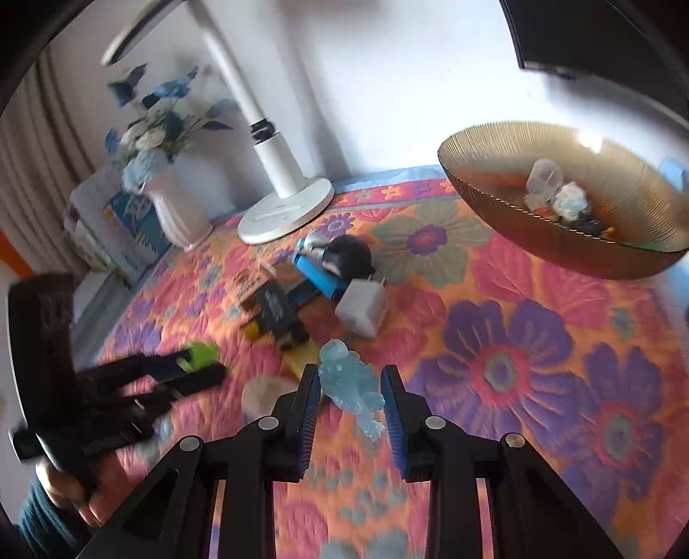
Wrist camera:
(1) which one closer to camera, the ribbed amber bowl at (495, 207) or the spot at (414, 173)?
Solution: The ribbed amber bowl at (495, 207).
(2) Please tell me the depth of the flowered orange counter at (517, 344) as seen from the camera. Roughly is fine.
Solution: 5 inches.
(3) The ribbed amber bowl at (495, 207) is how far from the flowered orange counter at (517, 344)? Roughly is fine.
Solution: 3 inches.
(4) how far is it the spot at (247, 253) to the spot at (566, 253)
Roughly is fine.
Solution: 13 inches.
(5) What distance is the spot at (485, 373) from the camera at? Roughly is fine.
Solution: 5 inches.
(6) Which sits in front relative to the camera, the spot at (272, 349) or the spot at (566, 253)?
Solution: The spot at (566, 253).
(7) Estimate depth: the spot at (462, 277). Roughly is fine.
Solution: 7 inches.
